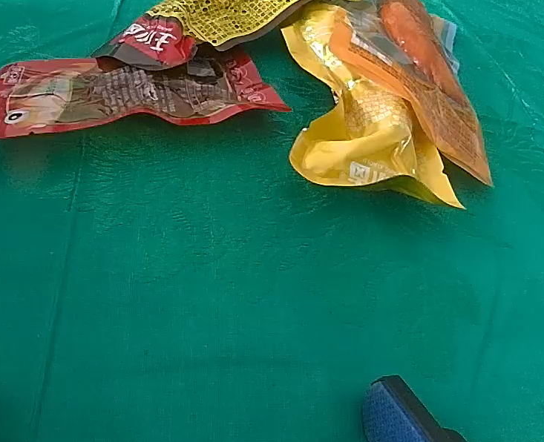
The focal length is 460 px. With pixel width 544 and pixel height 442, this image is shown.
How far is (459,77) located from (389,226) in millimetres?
145

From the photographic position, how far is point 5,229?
0.13 metres

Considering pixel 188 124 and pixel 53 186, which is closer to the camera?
pixel 53 186

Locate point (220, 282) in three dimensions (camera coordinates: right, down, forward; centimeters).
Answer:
(-1.5, 1.8, 13.2)

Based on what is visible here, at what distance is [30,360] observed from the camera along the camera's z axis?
104 millimetres

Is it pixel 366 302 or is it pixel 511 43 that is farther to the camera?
pixel 511 43

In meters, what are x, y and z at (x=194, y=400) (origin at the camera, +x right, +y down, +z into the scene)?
(-0.018, 0.045, 0.108)

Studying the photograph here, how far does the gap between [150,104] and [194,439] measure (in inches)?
4.58

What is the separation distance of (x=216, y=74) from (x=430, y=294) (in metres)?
0.12

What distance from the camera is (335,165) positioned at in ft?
0.49

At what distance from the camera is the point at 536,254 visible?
168 millimetres

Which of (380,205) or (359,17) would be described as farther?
(359,17)

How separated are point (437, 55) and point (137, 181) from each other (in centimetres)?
17.4

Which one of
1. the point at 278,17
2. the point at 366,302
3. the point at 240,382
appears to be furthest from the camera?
the point at 278,17

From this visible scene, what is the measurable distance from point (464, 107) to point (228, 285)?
155 mm

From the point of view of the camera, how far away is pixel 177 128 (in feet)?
0.56

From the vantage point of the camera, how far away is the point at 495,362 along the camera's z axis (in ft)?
0.43

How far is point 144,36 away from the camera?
18.5cm

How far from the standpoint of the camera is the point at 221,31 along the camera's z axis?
19.7cm

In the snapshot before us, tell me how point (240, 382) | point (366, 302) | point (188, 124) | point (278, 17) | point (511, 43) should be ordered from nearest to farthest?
point (240, 382), point (366, 302), point (188, 124), point (278, 17), point (511, 43)

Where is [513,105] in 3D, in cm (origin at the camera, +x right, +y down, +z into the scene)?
(14.8, -6.9, 24.4)

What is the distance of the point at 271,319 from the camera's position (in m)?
0.13

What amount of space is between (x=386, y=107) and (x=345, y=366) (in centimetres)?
9.6
